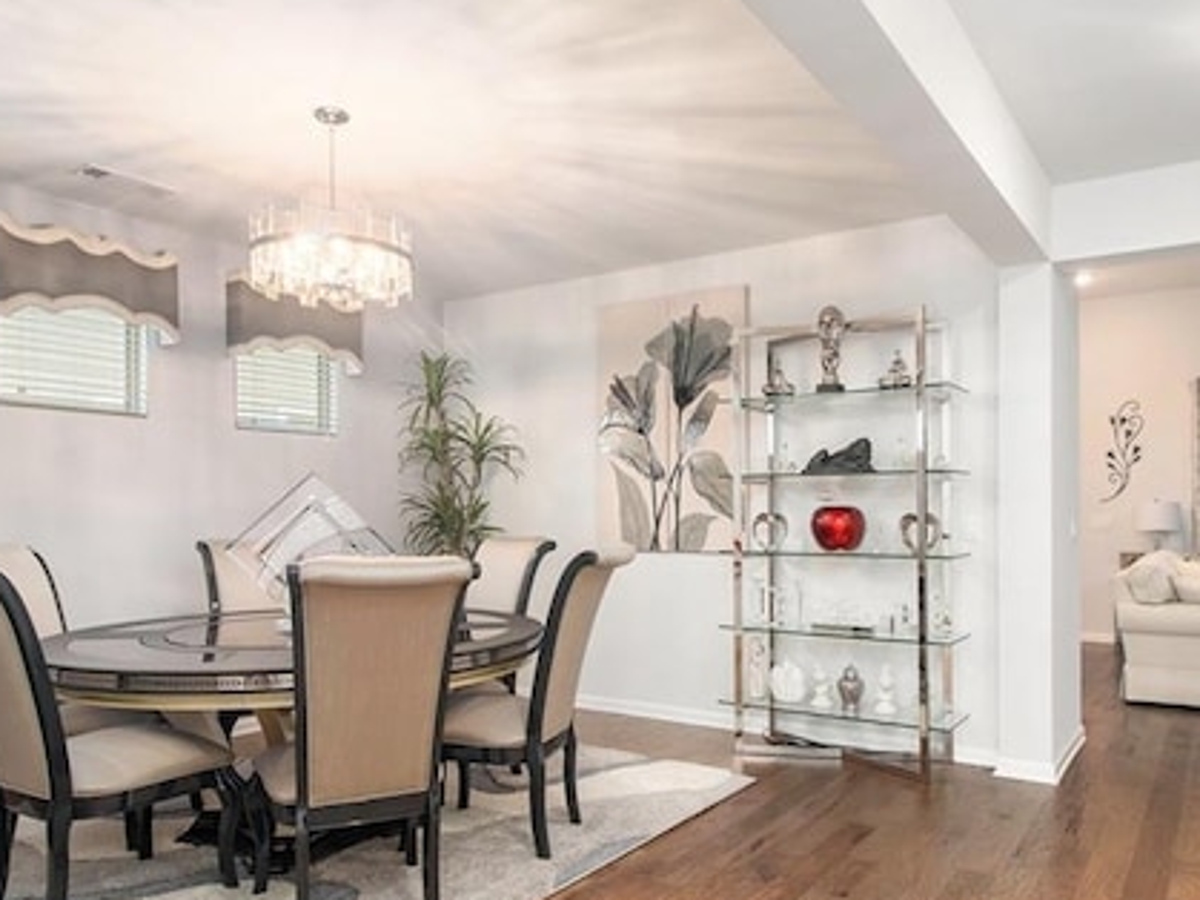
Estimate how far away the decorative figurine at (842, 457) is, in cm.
463.7
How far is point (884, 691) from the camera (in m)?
4.682
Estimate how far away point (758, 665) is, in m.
5.094
